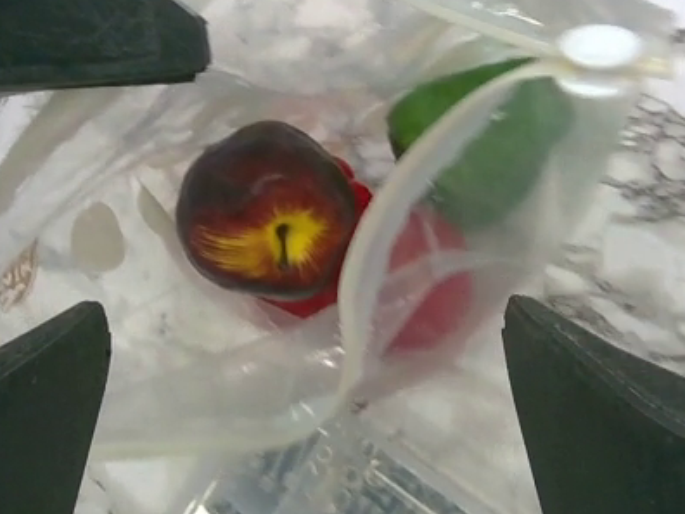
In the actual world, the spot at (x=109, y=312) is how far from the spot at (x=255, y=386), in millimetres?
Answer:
about 123 mm
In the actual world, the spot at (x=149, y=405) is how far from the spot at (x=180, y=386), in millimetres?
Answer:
about 24 mm
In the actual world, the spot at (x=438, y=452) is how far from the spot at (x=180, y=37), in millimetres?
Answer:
about 249 mm
